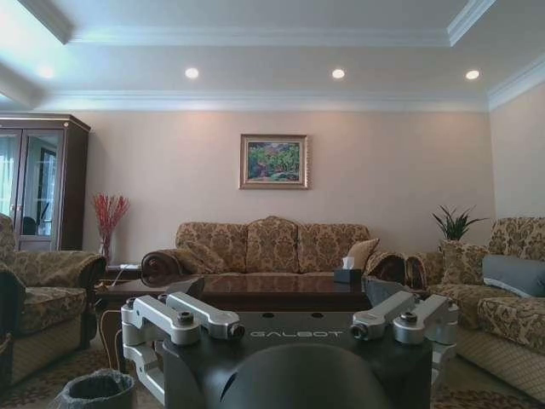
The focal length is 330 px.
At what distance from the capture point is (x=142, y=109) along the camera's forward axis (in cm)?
401.7

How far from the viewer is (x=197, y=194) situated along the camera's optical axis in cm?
391.0

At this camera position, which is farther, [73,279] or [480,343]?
[73,279]

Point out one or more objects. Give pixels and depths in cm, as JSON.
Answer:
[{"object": "bin", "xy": [96, 391], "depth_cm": 124.5}, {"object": "table", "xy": [256, 290], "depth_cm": 174.6}]

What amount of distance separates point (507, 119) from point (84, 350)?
4669mm

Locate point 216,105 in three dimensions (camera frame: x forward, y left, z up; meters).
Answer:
(4.022, 0.618, 1.232)

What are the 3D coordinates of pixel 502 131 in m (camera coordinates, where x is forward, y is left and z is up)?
(3.782, -2.695, 0.868)

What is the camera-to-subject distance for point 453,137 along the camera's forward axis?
3.981 m

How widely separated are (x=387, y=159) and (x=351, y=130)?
54.6 centimetres

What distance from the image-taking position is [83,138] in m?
3.868

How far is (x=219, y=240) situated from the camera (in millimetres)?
3535

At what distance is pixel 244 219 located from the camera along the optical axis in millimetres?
3879

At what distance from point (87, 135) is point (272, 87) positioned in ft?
7.412

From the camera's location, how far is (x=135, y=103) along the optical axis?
4015mm

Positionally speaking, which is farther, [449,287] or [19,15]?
[19,15]

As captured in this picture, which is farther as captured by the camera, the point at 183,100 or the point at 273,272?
the point at 183,100

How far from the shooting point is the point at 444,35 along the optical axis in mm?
3018

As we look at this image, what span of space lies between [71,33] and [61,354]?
2.717 m
